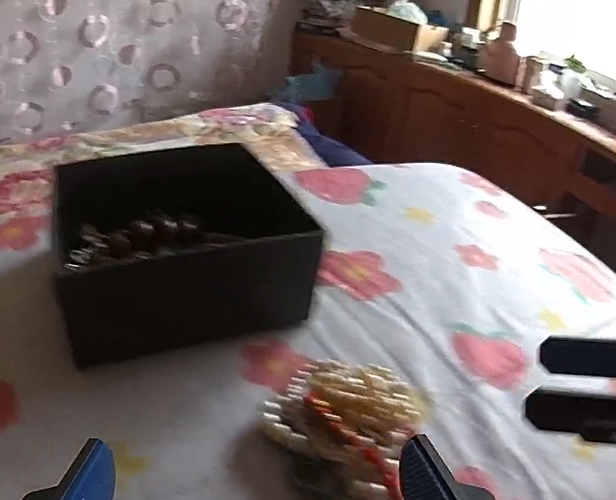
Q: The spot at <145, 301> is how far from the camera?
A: 19.2 centimeters
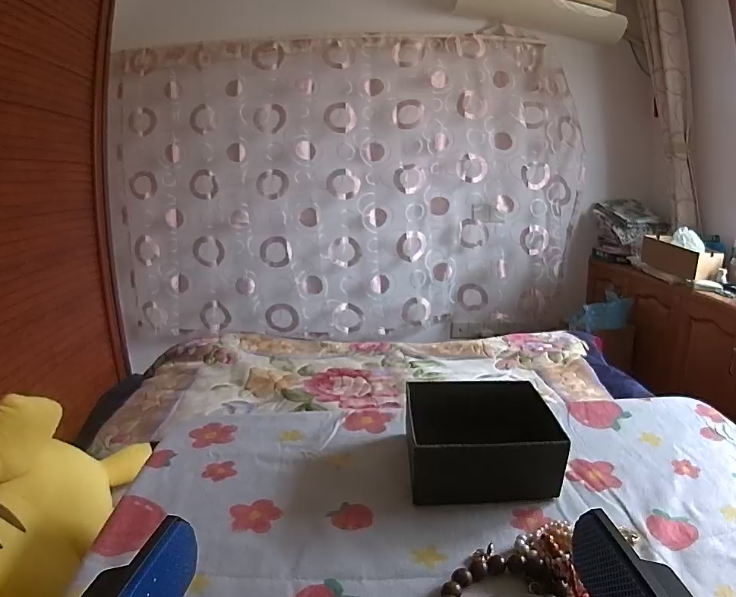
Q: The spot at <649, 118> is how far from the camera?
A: 213.9 centimeters
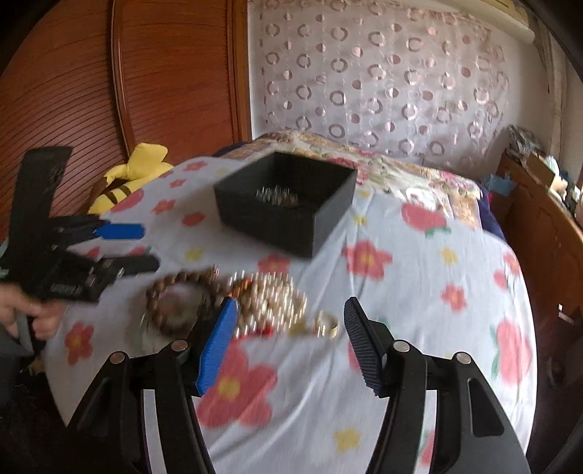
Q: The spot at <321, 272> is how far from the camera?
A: 21.8 centimeters
